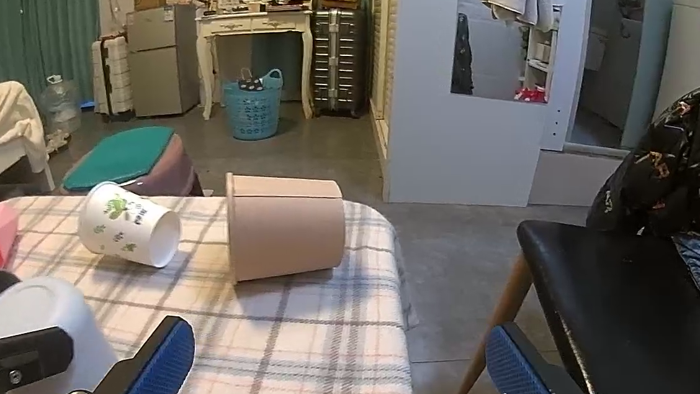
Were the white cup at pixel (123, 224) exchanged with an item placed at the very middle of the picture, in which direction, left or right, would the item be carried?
Left
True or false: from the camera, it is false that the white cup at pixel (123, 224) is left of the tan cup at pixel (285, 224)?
False
